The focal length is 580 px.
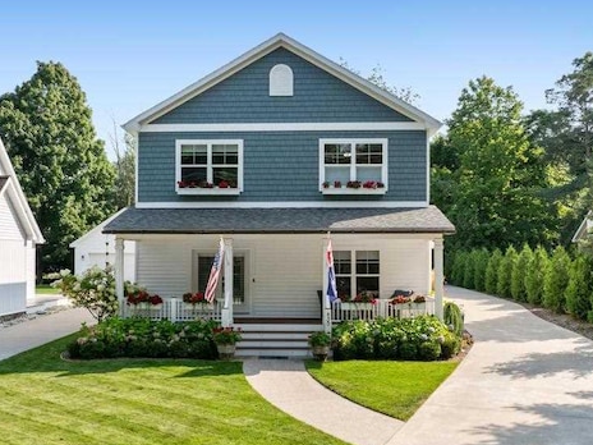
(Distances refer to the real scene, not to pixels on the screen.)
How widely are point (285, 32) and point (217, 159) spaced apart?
4188mm

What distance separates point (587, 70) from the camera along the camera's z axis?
4359 cm

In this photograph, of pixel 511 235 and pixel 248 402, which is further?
pixel 511 235

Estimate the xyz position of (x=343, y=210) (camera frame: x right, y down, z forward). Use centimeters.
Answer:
(136, -35, 1691)

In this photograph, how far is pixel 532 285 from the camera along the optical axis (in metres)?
25.0

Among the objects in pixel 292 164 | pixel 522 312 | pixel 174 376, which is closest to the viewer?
pixel 174 376

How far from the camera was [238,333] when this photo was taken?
46.0 ft

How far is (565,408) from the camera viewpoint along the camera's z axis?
9.69 metres

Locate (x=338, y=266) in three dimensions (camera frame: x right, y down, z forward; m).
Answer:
(1.28, 1.37, 17.75)

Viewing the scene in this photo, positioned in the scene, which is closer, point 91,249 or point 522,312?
point 522,312

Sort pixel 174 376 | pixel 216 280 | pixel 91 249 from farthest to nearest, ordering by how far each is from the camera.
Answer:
pixel 91 249 → pixel 216 280 → pixel 174 376

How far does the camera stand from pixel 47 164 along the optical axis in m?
39.9

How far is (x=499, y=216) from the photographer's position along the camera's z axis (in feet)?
134

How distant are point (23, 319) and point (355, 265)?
1259cm

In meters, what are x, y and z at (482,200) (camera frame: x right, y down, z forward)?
(13.12, -1.56, 41.04)

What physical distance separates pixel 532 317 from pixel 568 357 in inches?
288

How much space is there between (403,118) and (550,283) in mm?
9648

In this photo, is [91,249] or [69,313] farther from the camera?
[91,249]

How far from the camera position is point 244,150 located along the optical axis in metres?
17.4

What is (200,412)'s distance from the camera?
930 cm

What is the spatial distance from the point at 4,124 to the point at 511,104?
3657 centimetres

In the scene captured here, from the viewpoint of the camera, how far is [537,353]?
47.2ft

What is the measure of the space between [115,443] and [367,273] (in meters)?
11.0
